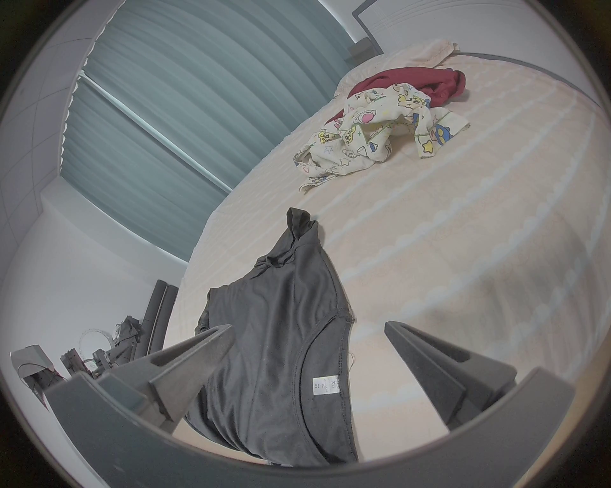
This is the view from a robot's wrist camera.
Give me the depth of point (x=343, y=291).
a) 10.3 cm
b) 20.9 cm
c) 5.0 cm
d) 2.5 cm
b
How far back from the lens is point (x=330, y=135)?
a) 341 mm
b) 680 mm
a
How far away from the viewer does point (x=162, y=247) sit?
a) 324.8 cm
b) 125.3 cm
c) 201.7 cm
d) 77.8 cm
c
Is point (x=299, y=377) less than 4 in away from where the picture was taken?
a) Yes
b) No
b
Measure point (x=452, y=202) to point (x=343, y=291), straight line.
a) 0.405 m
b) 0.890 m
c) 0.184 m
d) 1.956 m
c
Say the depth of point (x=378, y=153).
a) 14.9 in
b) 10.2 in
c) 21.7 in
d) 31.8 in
b
